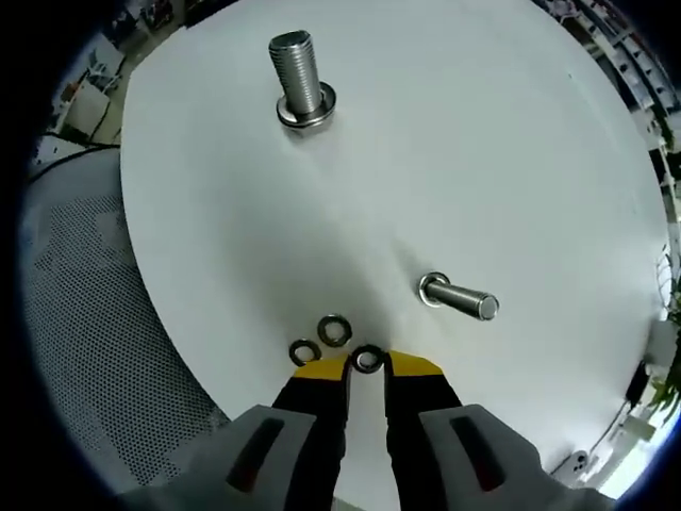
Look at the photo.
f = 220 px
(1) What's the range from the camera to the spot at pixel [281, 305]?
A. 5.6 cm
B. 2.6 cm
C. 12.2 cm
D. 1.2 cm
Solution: C.
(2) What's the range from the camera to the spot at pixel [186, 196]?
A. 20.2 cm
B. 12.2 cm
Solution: B.
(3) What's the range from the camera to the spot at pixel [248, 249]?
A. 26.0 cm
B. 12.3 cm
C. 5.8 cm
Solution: B.
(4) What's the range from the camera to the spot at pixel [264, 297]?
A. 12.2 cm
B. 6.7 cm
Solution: A.
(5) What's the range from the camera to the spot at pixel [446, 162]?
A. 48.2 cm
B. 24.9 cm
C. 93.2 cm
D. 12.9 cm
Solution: D.
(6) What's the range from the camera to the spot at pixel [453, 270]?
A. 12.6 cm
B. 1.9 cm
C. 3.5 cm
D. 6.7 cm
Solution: A.
